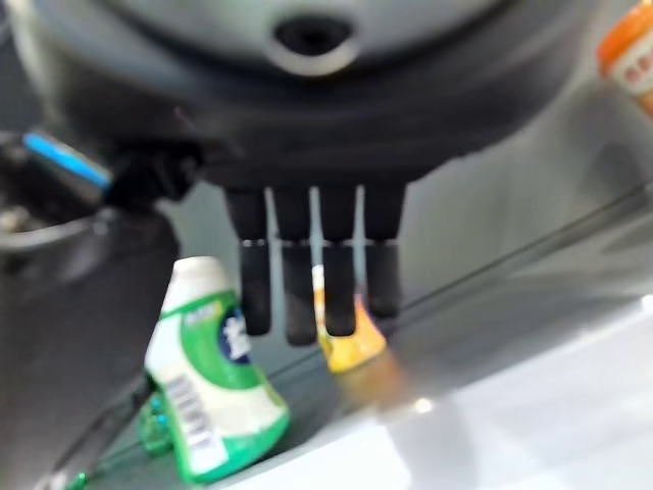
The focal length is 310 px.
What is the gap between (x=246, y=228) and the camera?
0.127m

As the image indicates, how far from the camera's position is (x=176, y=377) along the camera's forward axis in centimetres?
10.7

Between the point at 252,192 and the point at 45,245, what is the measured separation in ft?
0.222

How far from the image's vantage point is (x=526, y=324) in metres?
0.114

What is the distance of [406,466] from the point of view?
0.287 feet

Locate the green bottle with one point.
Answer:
[213,383]

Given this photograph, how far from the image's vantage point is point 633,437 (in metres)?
0.071

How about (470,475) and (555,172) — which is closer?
(470,475)

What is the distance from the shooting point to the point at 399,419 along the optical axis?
9.0 centimetres

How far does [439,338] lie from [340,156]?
14.0 centimetres

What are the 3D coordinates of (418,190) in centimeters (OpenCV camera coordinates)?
(10.2, -7.1, 33.5)

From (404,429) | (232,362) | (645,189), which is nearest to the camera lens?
(404,429)

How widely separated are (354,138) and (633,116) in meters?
0.398

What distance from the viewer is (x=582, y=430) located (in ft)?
0.246

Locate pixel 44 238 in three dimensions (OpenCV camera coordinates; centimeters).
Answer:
(-5.0, -0.3, 5.4)

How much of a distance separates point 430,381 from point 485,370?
2.1cm

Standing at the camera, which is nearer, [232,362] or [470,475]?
[470,475]

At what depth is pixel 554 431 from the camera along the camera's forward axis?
7.7cm
